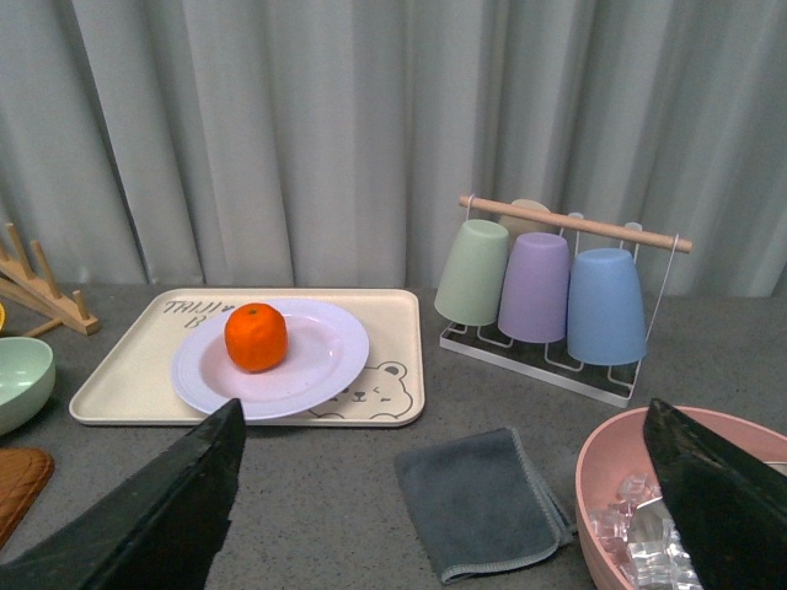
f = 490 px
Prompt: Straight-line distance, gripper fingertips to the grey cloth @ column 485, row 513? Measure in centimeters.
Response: 35

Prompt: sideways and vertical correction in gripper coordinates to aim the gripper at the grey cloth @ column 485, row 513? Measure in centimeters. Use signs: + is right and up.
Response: [7, -29]

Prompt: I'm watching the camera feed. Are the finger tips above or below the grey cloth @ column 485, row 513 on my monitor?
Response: above

